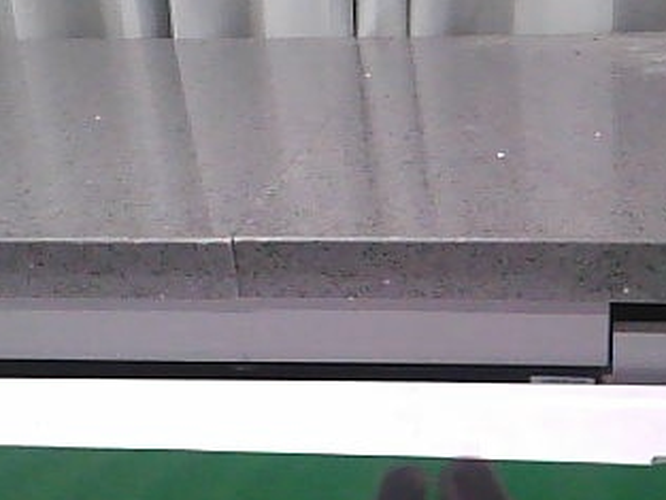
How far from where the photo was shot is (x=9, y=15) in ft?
4.22

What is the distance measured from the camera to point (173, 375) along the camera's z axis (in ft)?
2.21

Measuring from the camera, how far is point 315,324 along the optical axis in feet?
2.10

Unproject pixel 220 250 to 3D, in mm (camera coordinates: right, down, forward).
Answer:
(-65, 0, 622)

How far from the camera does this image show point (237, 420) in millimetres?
615

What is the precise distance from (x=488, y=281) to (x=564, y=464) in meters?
0.19

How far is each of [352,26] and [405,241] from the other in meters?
0.64

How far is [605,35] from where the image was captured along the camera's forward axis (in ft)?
3.67

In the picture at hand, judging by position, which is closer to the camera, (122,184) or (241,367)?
(241,367)

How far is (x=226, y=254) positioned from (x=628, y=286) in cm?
23.4

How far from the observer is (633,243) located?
576 millimetres

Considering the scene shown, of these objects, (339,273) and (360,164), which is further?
(360,164)

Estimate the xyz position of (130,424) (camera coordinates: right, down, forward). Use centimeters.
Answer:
(-11.6, 10.1, 62.1)

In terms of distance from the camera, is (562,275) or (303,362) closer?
(562,275)

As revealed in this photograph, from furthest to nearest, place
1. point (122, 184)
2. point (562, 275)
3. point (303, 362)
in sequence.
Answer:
point (122, 184)
point (303, 362)
point (562, 275)

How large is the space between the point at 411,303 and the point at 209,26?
0.69 meters

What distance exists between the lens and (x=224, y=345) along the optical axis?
2.159 ft

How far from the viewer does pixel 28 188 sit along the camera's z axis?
0.74 meters

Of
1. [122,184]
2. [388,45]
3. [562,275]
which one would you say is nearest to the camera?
[562,275]

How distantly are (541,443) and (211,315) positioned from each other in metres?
0.22

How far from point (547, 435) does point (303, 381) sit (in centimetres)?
16.3

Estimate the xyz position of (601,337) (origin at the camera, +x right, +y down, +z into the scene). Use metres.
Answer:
(0.160, 0.052, 0.615)

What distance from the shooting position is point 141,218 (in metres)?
0.67
